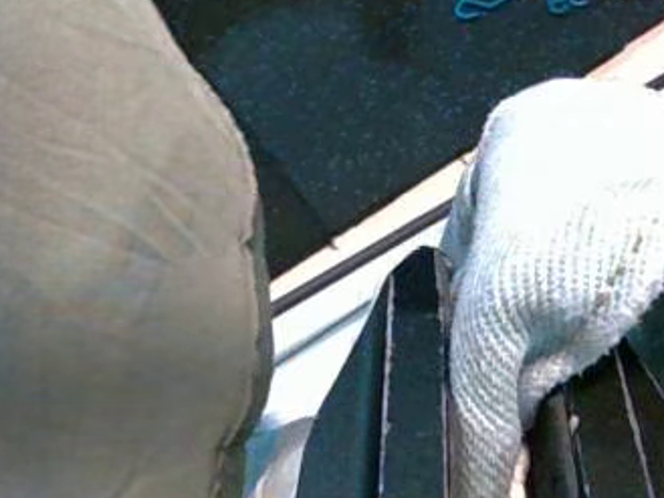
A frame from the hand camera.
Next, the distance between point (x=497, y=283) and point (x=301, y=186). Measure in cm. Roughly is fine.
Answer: Just about 92 centimetres.
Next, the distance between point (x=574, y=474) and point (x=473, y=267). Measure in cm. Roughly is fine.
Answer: Just about 2 centimetres.
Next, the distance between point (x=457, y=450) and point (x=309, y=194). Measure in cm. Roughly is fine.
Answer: Just about 91 centimetres.
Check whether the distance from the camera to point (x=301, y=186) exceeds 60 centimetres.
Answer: Yes
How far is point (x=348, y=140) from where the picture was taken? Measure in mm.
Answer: About 1009 millimetres from the camera.
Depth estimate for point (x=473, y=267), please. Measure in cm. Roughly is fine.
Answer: Roughly 8 centimetres from the viewpoint.
